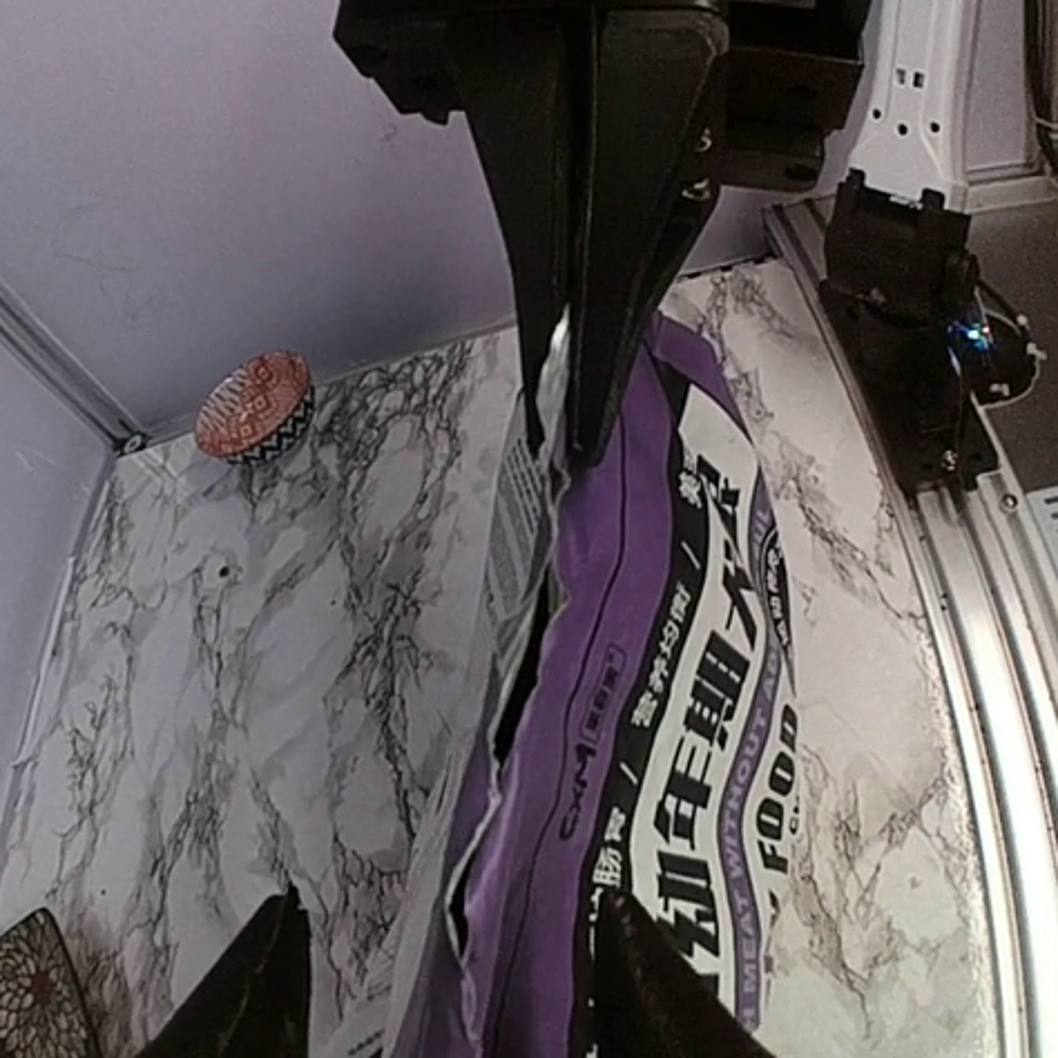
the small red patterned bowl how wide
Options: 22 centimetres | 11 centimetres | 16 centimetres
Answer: 11 centimetres
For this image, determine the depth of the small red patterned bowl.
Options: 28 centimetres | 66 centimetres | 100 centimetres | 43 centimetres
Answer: 66 centimetres
